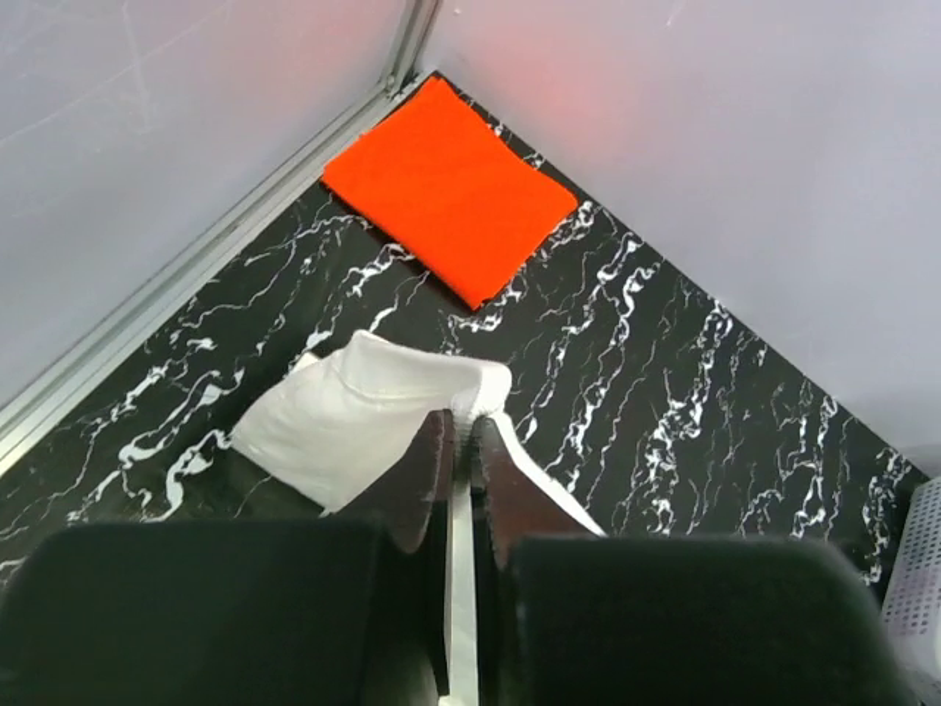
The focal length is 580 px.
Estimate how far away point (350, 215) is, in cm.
62.0
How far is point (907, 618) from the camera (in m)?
0.667
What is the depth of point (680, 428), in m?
0.696
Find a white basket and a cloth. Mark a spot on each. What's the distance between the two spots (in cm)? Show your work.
White basket: at (913, 599), depth ≈ 67.7 cm
Cloth: at (430, 175), depth ≈ 65.3 cm
Gap in the image plane ≈ 76.0 cm
Depth gap = 67.7 - 65.3 = 2.4 cm
Straight-line distance = √(gap in the image plane² + depth gap²) = √(76.0² + 2.4²) = 76.0 cm
